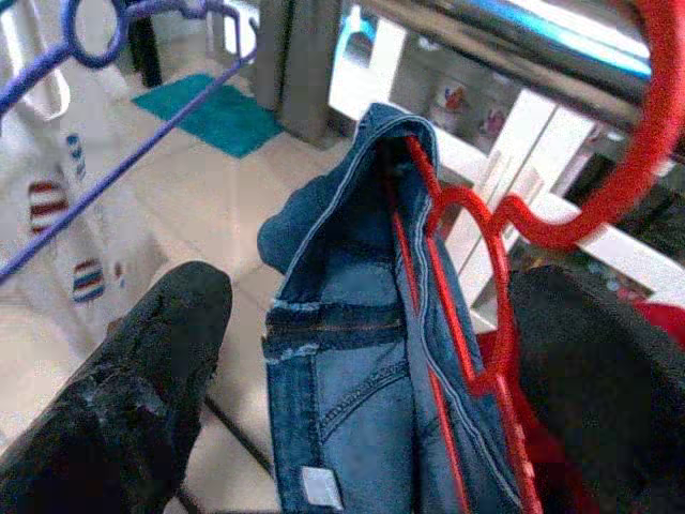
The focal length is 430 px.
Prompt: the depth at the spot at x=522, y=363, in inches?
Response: About 3.7 inches.

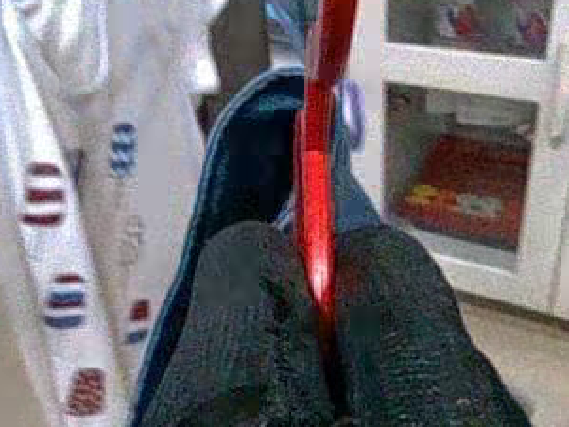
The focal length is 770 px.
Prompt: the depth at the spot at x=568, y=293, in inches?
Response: About 48.0 inches.

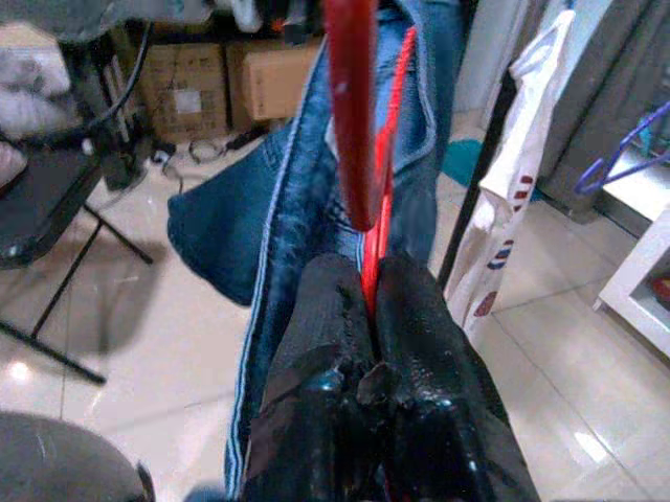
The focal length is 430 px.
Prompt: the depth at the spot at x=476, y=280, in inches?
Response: About 26.8 inches.

